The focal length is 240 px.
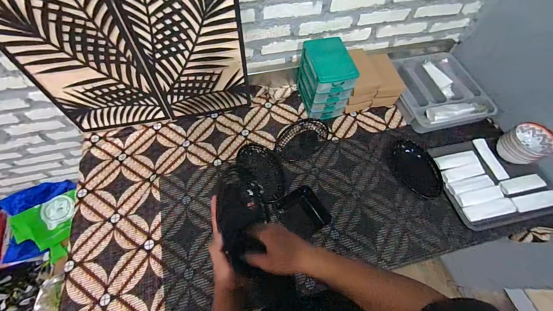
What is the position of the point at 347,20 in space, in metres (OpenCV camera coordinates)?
(0.240, -0.459, 0.800)

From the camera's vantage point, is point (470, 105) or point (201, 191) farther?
point (470, 105)

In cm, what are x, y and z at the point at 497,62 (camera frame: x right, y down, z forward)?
(107.6, -45.5, 115.0)

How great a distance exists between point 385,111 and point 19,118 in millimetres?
1328

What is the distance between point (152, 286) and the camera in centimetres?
60.7

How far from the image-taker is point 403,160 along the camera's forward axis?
79.6 centimetres

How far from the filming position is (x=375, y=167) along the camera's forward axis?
79.6cm

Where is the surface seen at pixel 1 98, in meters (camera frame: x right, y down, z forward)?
(-0.871, -0.179, 0.746)

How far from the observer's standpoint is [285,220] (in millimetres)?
713

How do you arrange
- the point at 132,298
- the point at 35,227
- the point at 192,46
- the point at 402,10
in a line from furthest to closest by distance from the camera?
1. the point at 35,227
2. the point at 402,10
3. the point at 192,46
4. the point at 132,298

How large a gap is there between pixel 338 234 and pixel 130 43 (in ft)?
2.57

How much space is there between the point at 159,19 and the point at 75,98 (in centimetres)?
37.1

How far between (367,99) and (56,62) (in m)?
0.97

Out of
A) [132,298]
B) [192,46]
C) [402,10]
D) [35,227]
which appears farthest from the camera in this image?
[35,227]

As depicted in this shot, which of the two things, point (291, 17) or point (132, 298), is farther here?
point (291, 17)

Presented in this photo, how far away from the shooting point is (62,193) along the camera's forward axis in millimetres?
1142

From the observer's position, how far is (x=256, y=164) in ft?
2.54

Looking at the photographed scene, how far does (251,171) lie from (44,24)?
62.7 cm

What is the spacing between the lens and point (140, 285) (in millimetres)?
611

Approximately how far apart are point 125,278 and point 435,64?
132.3 centimetres

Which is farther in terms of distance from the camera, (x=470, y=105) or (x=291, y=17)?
(x=470, y=105)

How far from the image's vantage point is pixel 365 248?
0.68m

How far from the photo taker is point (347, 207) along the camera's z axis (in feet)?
2.38
